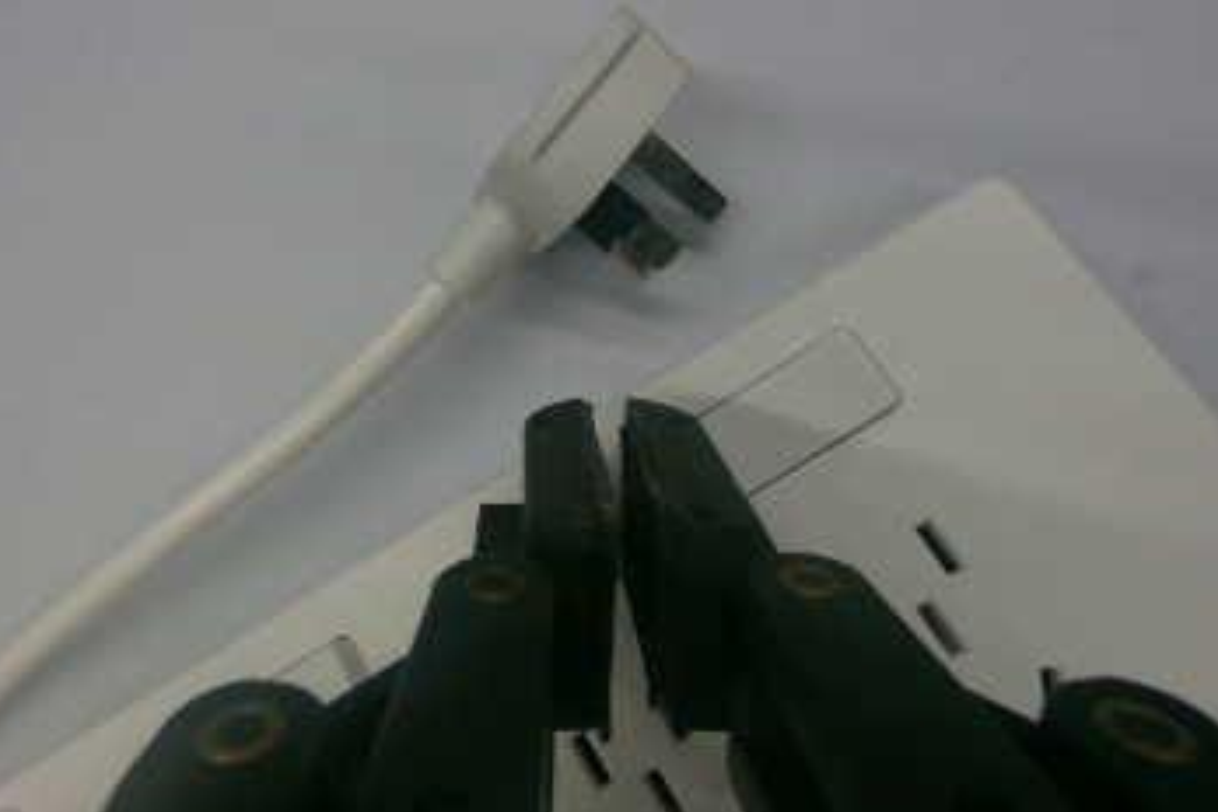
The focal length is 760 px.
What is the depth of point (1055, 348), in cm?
10.5
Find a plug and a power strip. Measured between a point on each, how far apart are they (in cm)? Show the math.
Plug: at (551, 190), depth ≈ 11.6 cm
Power strip: at (974, 446), depth ≈ 10.5 cm
Gap across the image ≈ 7.0 cm
Depth gap = 11.6 - 10.5 = 1.1 cm
Total distance = √(gap across the image² + depth gap²) = √(7.0² + 1.1²) = 7.1 cm
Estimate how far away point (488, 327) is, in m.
0.146
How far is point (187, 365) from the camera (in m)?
0.155
